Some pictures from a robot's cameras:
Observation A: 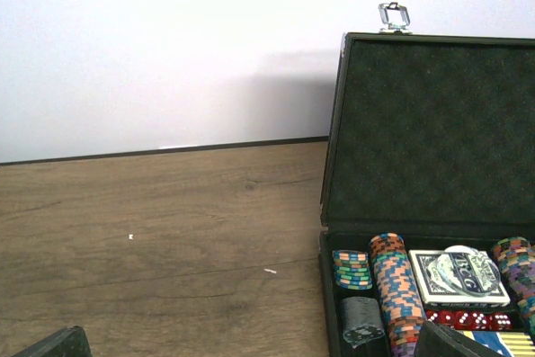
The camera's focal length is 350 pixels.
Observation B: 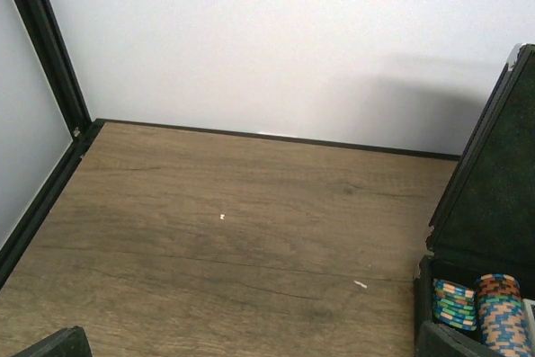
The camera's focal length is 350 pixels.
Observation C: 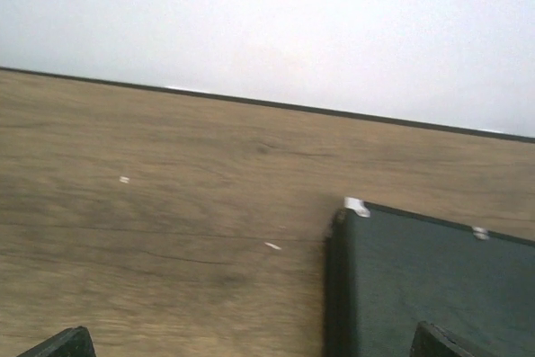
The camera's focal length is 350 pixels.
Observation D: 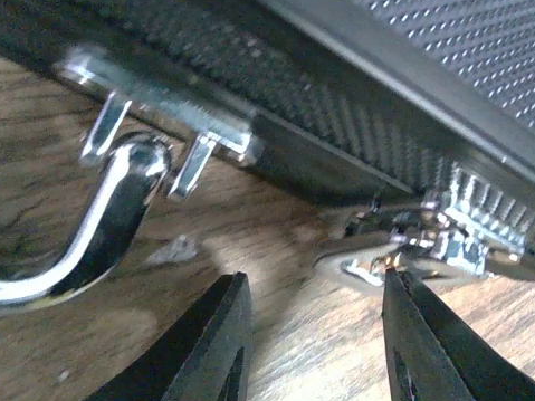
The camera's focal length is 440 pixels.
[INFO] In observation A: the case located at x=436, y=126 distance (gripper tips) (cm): 36
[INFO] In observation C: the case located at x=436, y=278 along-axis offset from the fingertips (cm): 20
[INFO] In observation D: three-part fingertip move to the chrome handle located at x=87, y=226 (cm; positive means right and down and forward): (-4, -3, -2)
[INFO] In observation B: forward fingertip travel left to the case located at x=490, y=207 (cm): 25
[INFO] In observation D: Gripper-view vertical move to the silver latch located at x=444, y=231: up
